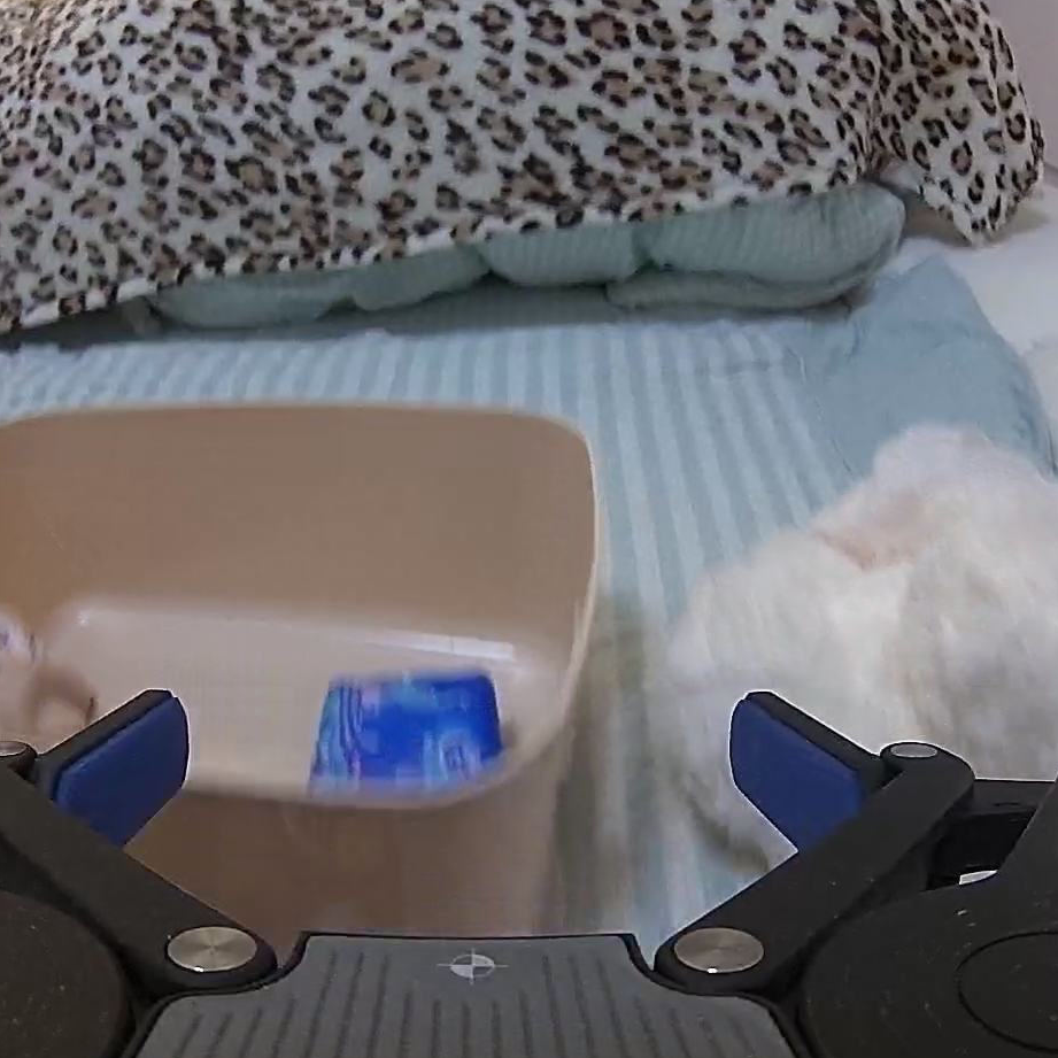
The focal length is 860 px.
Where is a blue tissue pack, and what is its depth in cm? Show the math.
Location: (427, 725)
Opposite edges: (318, 728), (500, 728)
Size in pixels = 500 - 318 = 182 px
True size ~ 6.7 cm
Distance from the camera = focal length * true size / size in pixels = 860 * 6.7 / 182 = 31.7 cm
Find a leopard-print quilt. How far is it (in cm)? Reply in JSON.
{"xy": [332, 71], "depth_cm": 59.9}
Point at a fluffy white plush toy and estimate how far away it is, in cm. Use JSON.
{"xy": [937, 610], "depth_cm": 21.6}
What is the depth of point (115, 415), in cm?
37.6
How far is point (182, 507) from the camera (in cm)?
39.2
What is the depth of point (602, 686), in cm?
35.9
